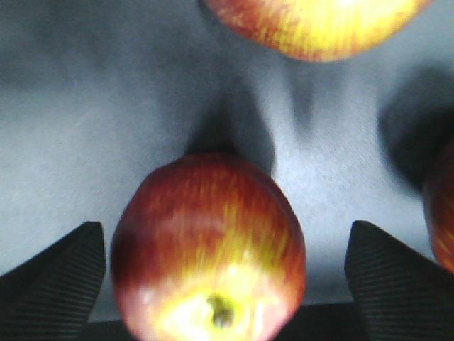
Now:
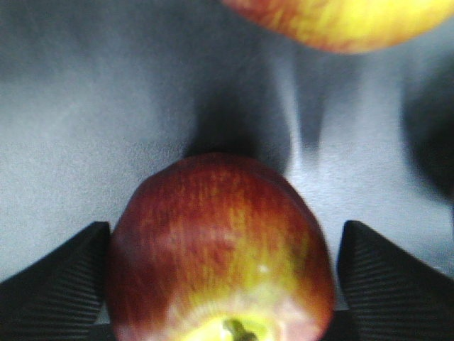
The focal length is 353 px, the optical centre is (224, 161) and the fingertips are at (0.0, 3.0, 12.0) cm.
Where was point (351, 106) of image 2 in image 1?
[333, 112]
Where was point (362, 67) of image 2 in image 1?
[341, 77]
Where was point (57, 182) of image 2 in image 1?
[72, 182]
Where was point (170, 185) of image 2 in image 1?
[177, 178]
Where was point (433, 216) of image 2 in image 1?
[409, 211]
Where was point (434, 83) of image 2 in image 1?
[405, 90]
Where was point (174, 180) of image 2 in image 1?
[181, 173]
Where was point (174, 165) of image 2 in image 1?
[181, 161]
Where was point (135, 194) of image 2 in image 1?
[145, 182]
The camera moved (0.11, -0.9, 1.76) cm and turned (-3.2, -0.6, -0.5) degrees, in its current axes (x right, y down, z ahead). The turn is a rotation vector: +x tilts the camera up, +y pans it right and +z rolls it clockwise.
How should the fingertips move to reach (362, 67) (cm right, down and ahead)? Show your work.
Same point in image 1: (341, 77)
Lens distortion: small, but the parallax is too slight for a reliable depth
Estimated depth ≈ 12.9 cm
Right of the camera = (x − centre x) × depth ÷ focal length = (362 − 224) × 12.9 ÷ 353 = 5.0 cm
Down from the camera = (y − centre y) × depth ÷ focal length = (67 − 161) × 12.9 ÷ 353 = -3.4 cm
Offset = (right, down, depth) − fingertips = (5.0, -3.4, 12.9) − (0.0, 3.0, 12.0) = (5.0, -6.4, 0.9) cm
Between the fingers? no
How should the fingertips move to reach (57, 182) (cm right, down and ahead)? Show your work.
Same point in image 1: (72, 182)
Lens distortion: small
Corrected for the turn = (72, 182) rotated by (3.2, 0.6, 0.5) degrees = (77, 161)
Shift in y = 161 − 182 = -21 px
Pixels from centre = 161 − 161 = 0 px
Depth = (focal length × move down − pixels from centre × move ahead) ÷ shift = (353 × (-0.9) − 0 × 1.76) ÷ (-21) = (-317.7 − 0) ÷ (-21) = -317.7 ÷ (-21) = 15.1 cm
Right of the camera = (x − centre x) × depth ÷ focal length = (57 − 224) × 15.1 ÷ 353 = -7.1 cm
Down from the camera = (y − centre y) × depth ÷ focal length = (182 − 161) × 15.1 ÷ 353 = 0.9 cm
Offset = (right, down, depth) − fingertips = (-7.1, 0.9, 15.1) − (0.0, 3.0, 12.0) = (-7.1, -2.1, 3.1) cm
Between the fingers? no
